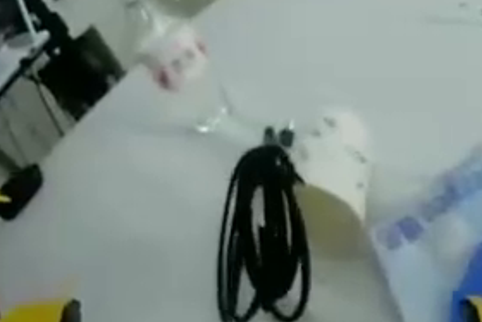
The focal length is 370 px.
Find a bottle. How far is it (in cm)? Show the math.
Pixel: (174, 57)
Opposite edges: (147, 67), (195, 31)
Span in pixels = sqrt((195 - 147)^2 + (67 - 31)^2) = 60 px
Physical span: about 5.6 cm
Depth = focal length * physical span / span in pixels = 370 * 5.6 / 60 = 34.5 cm
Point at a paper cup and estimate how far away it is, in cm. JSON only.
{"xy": [331, 154], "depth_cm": 21.3}
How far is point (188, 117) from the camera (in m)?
0.407
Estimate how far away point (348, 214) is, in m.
0.200
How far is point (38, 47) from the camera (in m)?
0.523
